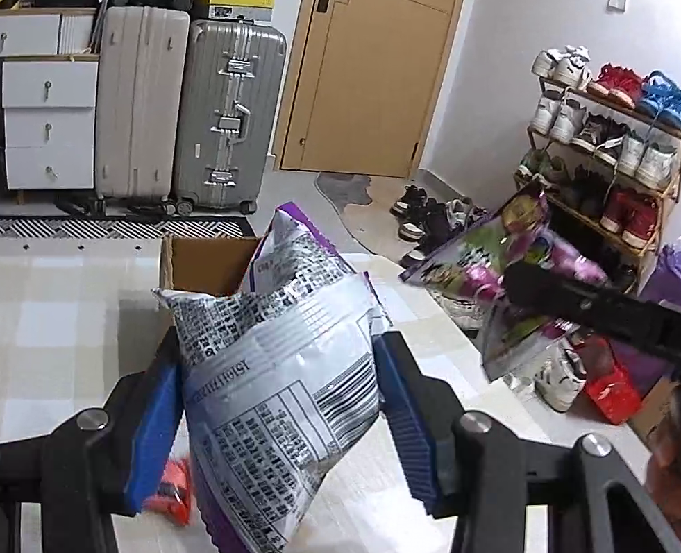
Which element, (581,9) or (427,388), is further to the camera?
(581,9)

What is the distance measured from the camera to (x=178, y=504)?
12.52 inches

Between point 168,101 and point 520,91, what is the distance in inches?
82.73

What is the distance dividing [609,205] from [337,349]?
2.036 metres

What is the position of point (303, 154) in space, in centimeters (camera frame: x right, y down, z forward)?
(-23.8, -79.7, 270.9)

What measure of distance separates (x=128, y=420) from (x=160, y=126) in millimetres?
1882

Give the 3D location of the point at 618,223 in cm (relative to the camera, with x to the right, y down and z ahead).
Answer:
(128.2, -19.6, 164.2)

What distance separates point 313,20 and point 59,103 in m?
1.539

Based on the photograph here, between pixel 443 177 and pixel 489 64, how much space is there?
93.6cm

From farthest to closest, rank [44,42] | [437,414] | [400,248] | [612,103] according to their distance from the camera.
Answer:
[400,248]
[612,103]
[44,42]
[437,414]

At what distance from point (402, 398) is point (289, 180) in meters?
2.601

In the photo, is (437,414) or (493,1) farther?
(493,1)

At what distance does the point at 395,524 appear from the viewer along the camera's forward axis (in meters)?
0.379

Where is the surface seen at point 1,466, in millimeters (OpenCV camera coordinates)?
(-63, 40, 57)

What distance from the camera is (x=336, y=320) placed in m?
0.108

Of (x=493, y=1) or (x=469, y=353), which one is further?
(x=493, y=1)

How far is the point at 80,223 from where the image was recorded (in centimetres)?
160.1

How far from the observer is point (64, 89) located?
4.458 feet

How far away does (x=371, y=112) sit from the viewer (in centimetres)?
276.3

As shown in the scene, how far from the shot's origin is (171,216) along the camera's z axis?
1.874m

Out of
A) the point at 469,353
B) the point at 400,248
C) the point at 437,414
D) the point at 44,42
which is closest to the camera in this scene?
the point at 437,414

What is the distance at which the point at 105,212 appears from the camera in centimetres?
173.7

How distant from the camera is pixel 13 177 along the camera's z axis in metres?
1.459
